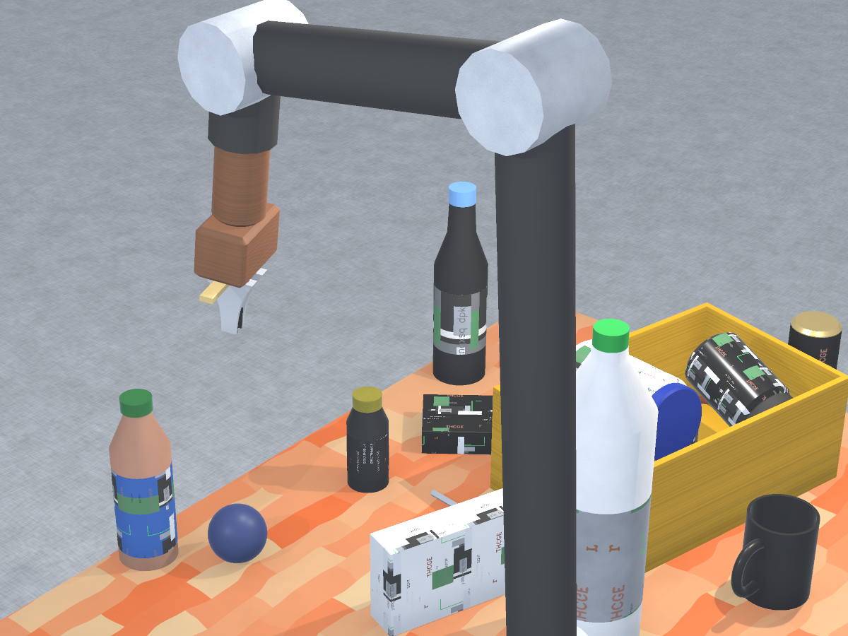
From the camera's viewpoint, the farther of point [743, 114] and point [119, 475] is point [743, 114].
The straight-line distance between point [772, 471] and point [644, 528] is 0.3m.
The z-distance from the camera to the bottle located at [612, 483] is 1.4m.
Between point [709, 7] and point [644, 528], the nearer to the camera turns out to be point [644, 528].
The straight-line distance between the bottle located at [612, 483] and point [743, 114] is 3.2m.
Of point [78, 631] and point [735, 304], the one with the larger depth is point [735, 304].
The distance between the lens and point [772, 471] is 1.7m.
